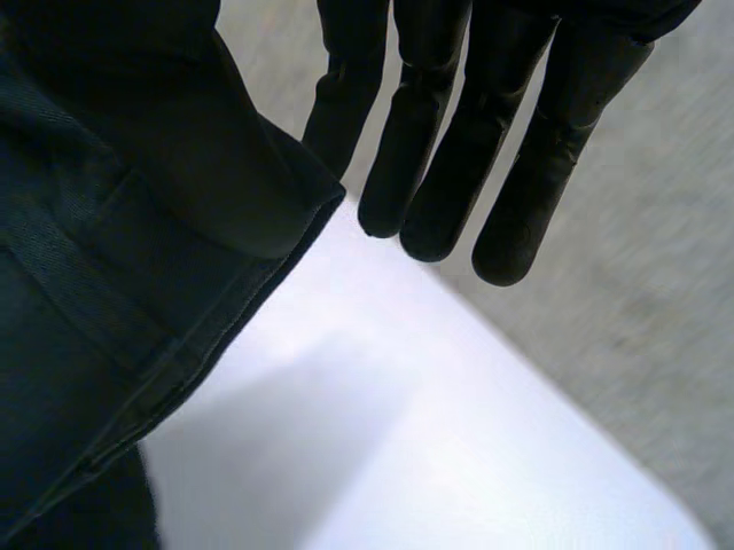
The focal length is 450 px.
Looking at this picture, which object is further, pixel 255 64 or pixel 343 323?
pixel 255 64

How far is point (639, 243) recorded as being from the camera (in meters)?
0.553

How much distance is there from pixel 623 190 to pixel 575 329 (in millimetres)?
190

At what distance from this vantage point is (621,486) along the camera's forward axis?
0.567m

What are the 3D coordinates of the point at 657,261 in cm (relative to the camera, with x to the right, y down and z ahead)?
(36.0, -1.2, 54.7)

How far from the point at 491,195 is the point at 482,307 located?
164mm

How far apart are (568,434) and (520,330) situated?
0.149 m

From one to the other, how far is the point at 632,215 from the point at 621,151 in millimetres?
79

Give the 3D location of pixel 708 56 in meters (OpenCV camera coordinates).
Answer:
(0.376, -0.234, 0.488)

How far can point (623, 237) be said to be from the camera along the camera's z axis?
0.560 m

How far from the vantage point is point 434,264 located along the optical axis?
2.254 ft

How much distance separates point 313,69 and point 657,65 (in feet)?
1.562

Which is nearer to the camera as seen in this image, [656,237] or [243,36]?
[656,237]

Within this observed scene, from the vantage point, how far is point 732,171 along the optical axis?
0.496m

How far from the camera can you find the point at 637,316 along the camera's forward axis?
0.570 metres

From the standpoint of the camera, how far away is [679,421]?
570 millimetres

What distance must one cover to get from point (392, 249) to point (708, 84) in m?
0.422

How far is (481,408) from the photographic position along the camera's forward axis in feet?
1.787

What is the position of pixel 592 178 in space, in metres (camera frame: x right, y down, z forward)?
(0.288, -0.117, 0.564)

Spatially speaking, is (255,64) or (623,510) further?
(255,64)

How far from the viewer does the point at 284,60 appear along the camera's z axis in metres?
0.747
